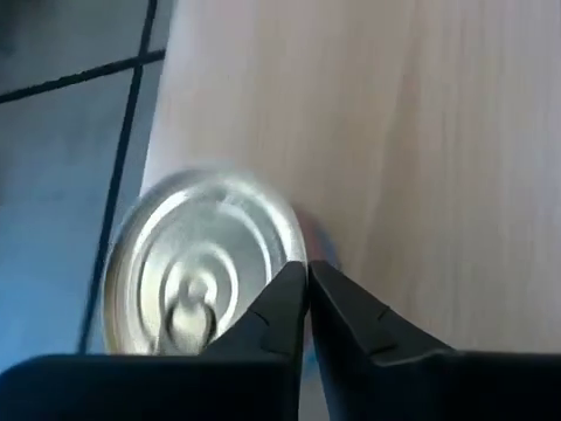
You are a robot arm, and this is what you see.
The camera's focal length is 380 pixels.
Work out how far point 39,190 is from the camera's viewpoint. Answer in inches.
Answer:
82.6 in.
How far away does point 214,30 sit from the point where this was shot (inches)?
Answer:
8.6 in.
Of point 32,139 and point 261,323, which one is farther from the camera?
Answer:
Point 32,139.
